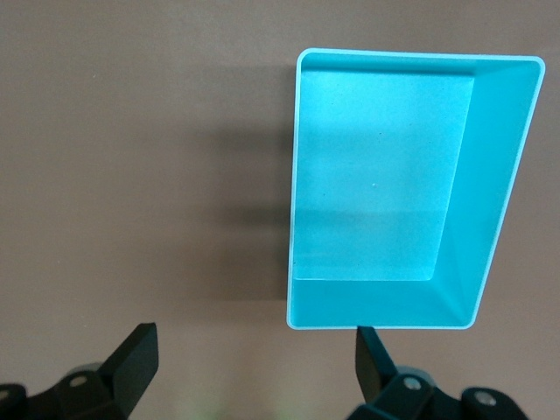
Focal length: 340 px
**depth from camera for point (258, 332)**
about 54.6 cm

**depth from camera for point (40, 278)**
about 50.0 cm

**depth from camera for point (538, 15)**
about 40.0 cm

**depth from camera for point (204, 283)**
about 51.2 cm

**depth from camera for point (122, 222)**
about 47.4 cm

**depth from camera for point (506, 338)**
about 56.6 cm

